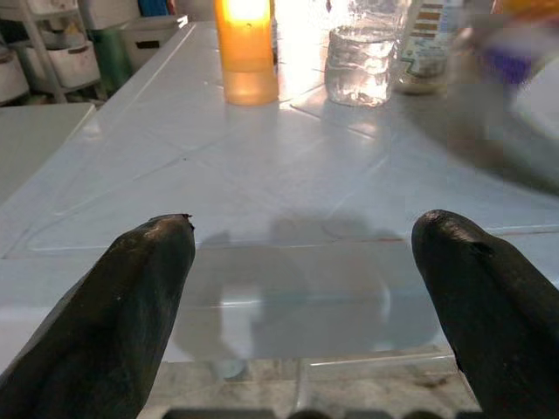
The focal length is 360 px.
### Distance of the surface at (321, 248) from the lens (centimeters)? Answer in JSON.
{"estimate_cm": 16.5}

### which one is more distant the surface at (378, 14) or the surface at (231, 263)
Answer in JSON.
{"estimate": "surface at (378, 14)"}

### How far into the scene is the surface at (42, 273), counting from the camera (centimeters)? Answer in JSON.
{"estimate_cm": 15.3}

### From where the camera stands, is the surface at (437, 307) or the surface at (182, 394) closer? Answer in JSON.
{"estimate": "surface at (437, 307)"}

